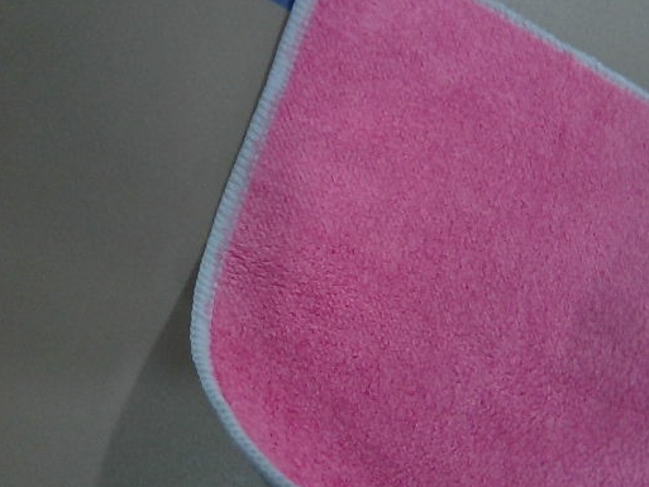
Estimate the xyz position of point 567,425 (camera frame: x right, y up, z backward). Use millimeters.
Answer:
(97, -73, -235)

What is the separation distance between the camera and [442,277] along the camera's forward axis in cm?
21.4

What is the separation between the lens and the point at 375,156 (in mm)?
205

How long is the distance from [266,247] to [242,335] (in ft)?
0.097

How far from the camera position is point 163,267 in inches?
7.34

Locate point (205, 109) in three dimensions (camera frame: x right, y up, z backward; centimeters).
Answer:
(-3.8, 4.3, -18.9)

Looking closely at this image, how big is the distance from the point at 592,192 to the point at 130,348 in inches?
7.23

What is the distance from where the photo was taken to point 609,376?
0.241 metres

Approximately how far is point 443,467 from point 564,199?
0.371ft

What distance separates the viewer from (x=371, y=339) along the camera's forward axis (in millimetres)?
206

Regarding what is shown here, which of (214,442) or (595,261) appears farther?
(595,261)

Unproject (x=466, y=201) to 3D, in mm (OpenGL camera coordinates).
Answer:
(53, 16, -216)

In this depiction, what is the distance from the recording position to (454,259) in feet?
0.707

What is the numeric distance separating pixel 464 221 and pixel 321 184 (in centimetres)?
5.7

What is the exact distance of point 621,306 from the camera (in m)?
0.241

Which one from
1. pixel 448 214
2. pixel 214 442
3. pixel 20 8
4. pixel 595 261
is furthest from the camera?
pixel 595 261

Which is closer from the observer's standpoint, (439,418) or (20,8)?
(20,8)

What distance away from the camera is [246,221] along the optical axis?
19.2 centimetres

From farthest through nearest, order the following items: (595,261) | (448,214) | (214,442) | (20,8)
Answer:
1. (595,261)
2. (448,214)
3. (214,442)
4. (20,8)

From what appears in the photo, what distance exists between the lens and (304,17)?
197mm

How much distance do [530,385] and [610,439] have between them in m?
0.048

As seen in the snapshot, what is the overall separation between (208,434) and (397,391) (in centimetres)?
6.7

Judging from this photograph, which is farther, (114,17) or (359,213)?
(359,213)
